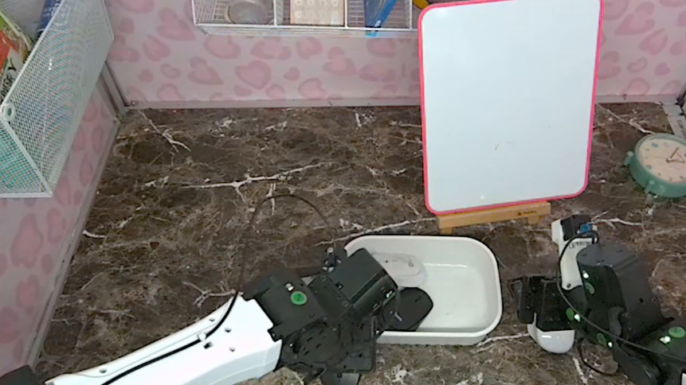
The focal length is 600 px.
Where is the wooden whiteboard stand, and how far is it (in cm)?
(516, 213), 99.8 cm
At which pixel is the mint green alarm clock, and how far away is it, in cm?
(663, 165), 109.0 cm
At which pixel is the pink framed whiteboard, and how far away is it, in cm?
(509, 85), 90.6 cm
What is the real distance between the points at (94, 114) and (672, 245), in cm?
110.9
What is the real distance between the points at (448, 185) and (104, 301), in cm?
58.5
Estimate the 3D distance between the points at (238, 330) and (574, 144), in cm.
66.1
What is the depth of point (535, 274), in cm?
76.3
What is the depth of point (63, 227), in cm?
108.4
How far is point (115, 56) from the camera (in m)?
1.188
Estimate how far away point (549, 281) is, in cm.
74.7
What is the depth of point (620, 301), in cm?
62.4
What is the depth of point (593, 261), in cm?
66.1
